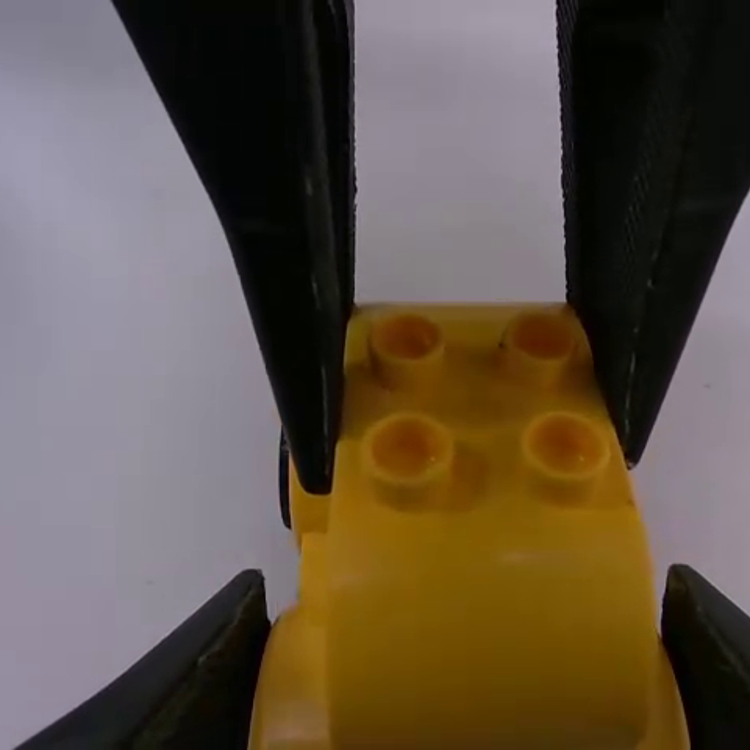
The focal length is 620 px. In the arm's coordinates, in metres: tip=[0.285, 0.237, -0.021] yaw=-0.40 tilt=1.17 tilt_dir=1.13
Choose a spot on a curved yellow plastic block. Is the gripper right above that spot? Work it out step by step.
Curved yellow plastic block: at (474, 613)
Spot straight below the gripper: (471, 606)
Error right in the image ~ -0.003 m
Error up in the image ~ -0.013 m
Image right, in the arm's axes = (cos(yaw), sin(yaw)) = (cos(-0.40), sin(-0.40)) = (0.921, -0.389)
Image up, in the arm's axes = (-sin(yaw), cos(yaw)) = (0.389, 0.921)
Move = error right * image right + error up * image up = -0.003 * (0.921, -0.389) + (-0.013) * (0.389, 0.921) = (-0.008, -0.011) m
Goal = tip + move = (0.285, 0.237) + (-0.008, -0.011) = (0.277, 0.226) m
Length of the move = sqrt((-0.008)**2 + (-0.011)**2) = 0.014 m
Lined up (within 0.02 m)? 0.014 < 0.02, so yes
